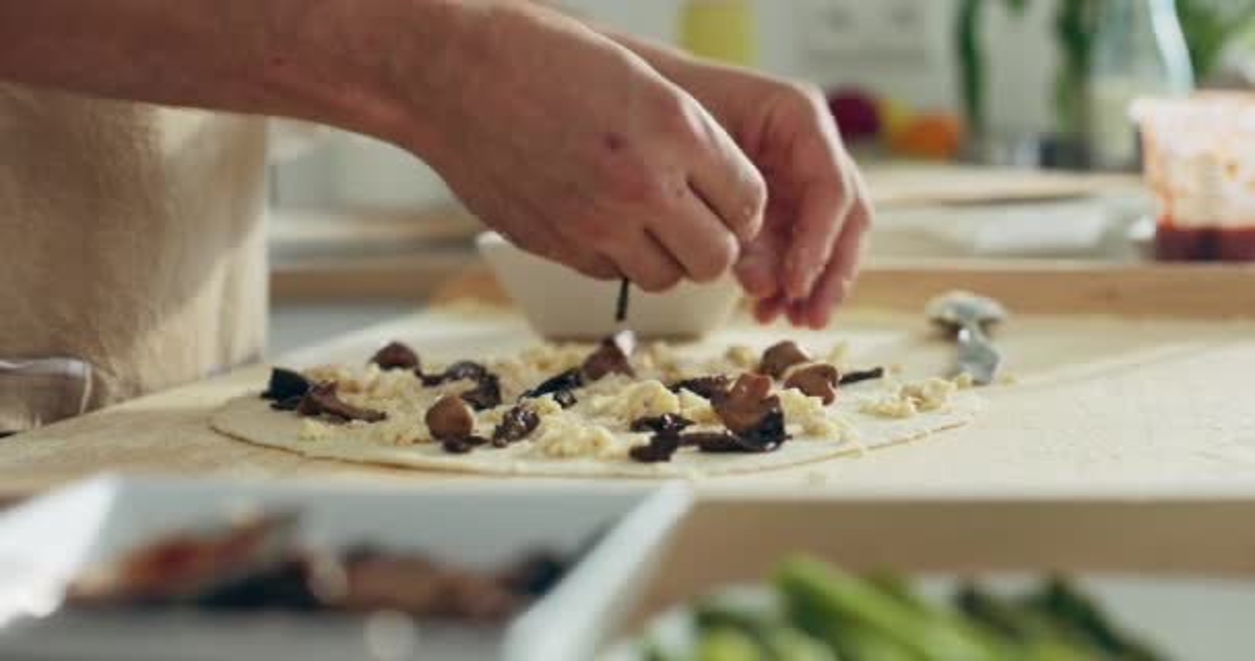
Before I go further, how long is the flattened dough round? Reply in plain English.

Measured along its longest side, the flattened dough round is about 30.1 centimetres.

If you measured from the camera, would the white ceramic bowl at [599, 298] or the sliced mushroom at [335, 405] be closer? Reply in plain English.

Comparing how far the white ceramic bowl at [599, 298] and the sliced mushroom at [335, 405] are from the camera, the nearer is the sliced mushroom.

How far away from the viewer does the flattened dough round sit? Reply in plain English.

In camera coordinates, the flattened dough round has a depth of 106.9 centimetres.

